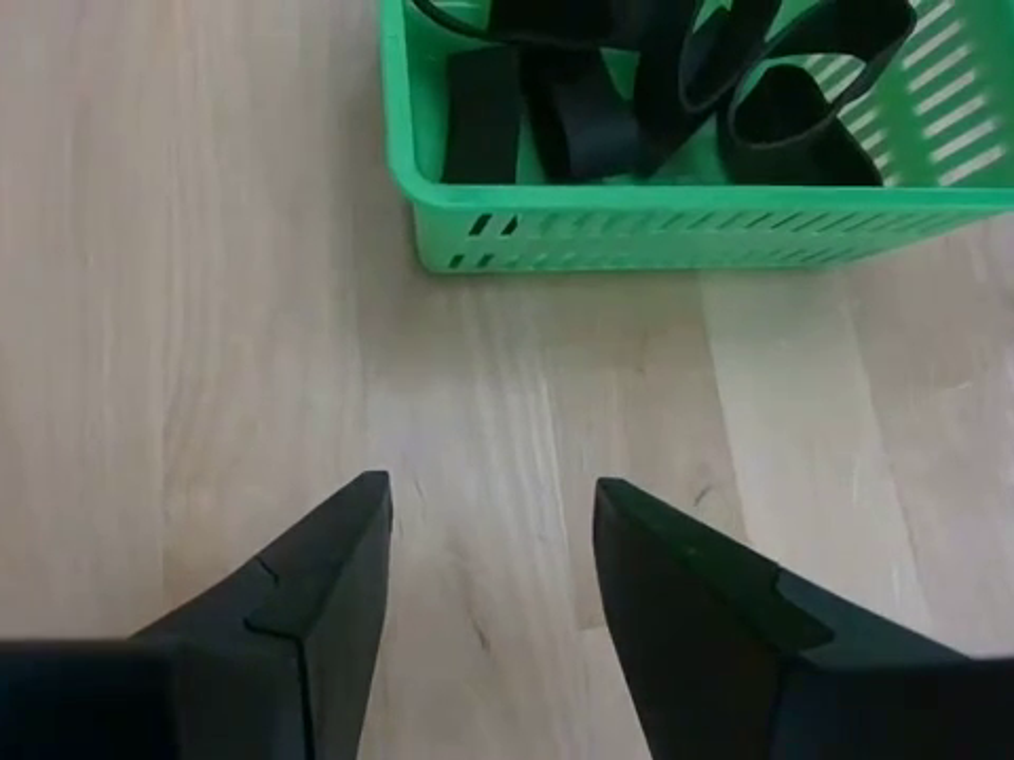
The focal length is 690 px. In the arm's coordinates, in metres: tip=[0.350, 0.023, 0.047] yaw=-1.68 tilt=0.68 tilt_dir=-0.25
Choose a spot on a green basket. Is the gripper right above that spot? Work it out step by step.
Green basket: at (964, 125)
Going straight down, the gripper lands at: (456, 534)
Offset right in the image ≈ 0.121 m
Offset up in the image ≈ 0.096 m
Image right, in the arm's axes = (cos(yaw), sin(yaw)) = (cos(-1.68), sin(-1.68)) = (-0.109, -0.994)
Image up, in the arm's axes = (-sin(yaw), cos(yaw)) = (0.994, -0.109)
Move = offset right * image right + offset up * image up = 0.121 * (-0.109, -0.994) + 0.096 * (0.994, -0.109) = (0.082, -0.131) m
Goal = tip + move = (0.350, 0.023) + (0.082, -0.131) = (0.432, -0.108) m
Distance to move = sqrt(0.082^2 + (-0.131)^2) = 0.155 m
Lined up (within 0.02 m)? 0.155 >= 0.02, so no
